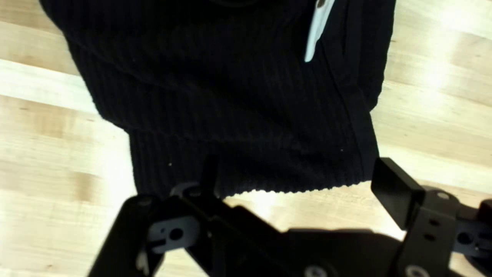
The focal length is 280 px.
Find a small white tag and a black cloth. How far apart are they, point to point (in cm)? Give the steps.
Small white tag: pixel (313, 37), depth ≈ 16.9 cm
Black cloth: pixel (200, 79), depth ≈ 17.5 cm
Gap across the image ≈ 7.3 cm
Depth gap = 17.5 - 16.9 = 0.6 cm
Straight-line distance = √(gap across the image² + depth gap²) = √(7.3² + 0.6²) = 7.3 cm
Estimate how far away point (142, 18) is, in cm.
16.4
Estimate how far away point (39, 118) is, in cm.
22.2
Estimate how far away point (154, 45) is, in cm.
15.9
